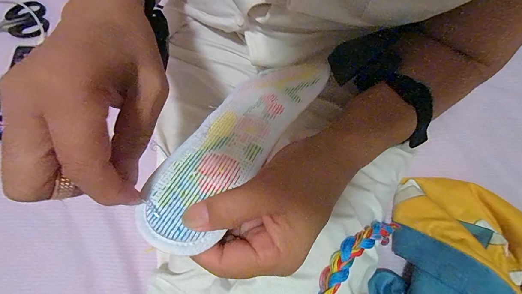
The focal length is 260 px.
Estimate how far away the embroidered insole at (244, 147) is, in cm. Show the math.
Edges: (297, 64), (169, 253)
Real span ≈ 17.1 cm
Span in pixels = sqrt((297 - 169)^2 + (253 - 64)^2) = 228 px
Distance = focal length * real span / span in pixels = 260 * 17.1 / 228 = 19.5 cm
